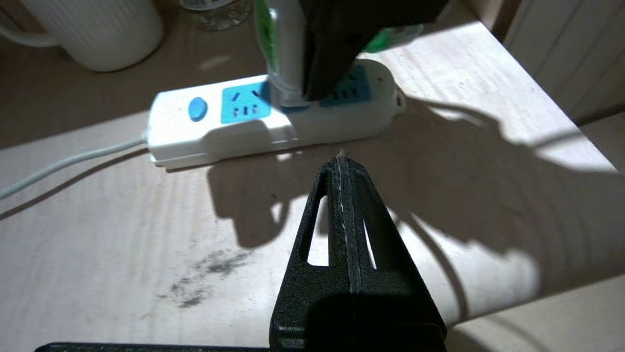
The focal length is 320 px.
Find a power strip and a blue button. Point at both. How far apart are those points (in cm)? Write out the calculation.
Power strip: at (218, 121), depth ≈ 20.5 cm
Blue button: at (198, 106), depth ≈ 21.0 cm
Gap in the image plane ≈ 1.8 cm
Depth gap = 21.0 - 20.5 = 0.5 cm
Straight-line distance = sqrt(gap in the image plane^2 + depth gap^2) = sqrt(1.8^2 + 0.5^2) = 1.9 cm
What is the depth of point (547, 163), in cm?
19.3
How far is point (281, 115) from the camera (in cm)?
20.1
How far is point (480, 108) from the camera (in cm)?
22.2
